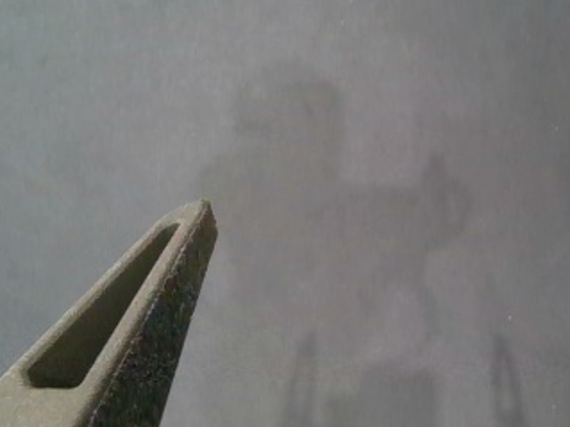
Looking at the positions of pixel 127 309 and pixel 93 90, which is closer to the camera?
pixel 127 309

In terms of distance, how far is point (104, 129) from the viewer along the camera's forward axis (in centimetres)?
34.6

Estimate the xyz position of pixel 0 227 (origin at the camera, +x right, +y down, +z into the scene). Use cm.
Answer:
(-14.9, 0.8, 34.1)

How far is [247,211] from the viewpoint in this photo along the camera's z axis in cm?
32.5

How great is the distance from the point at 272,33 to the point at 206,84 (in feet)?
0.16

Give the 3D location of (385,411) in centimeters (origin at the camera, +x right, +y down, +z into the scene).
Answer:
(5.2, 10.3, 29.2)

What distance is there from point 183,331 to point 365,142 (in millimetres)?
232

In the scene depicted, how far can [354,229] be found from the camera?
31.5cm

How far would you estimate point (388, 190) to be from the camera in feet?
1.04

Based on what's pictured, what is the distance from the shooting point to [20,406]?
79 millimetres

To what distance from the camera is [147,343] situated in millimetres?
94

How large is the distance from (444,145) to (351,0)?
10.3 centimetres

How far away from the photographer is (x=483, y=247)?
303mm

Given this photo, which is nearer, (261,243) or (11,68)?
(261,243)

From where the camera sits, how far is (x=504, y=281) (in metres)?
0.30

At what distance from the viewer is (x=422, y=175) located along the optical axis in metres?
0.32

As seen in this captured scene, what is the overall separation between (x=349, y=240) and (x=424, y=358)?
0.07 m

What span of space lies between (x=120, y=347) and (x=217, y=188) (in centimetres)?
24.6

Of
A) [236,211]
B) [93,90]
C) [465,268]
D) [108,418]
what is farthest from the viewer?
[93,90]

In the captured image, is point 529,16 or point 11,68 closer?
point 529,16

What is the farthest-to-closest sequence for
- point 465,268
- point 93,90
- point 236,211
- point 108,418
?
1. point 93,90
2. point 236,211
3. point 465,268
4. point 108,418

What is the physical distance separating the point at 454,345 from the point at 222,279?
128 millimetres

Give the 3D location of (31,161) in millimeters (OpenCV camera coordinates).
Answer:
(-136, -28, 347)
